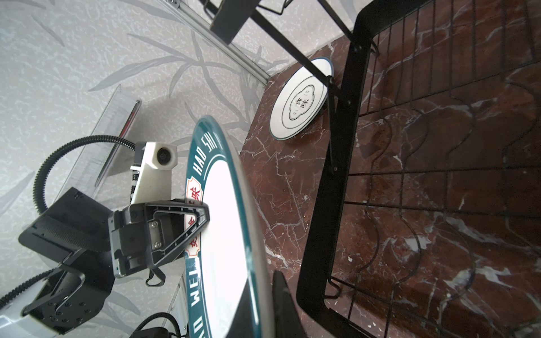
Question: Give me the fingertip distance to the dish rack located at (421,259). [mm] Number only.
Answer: 192

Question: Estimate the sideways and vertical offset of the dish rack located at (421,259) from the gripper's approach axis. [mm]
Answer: right 160 and down 75

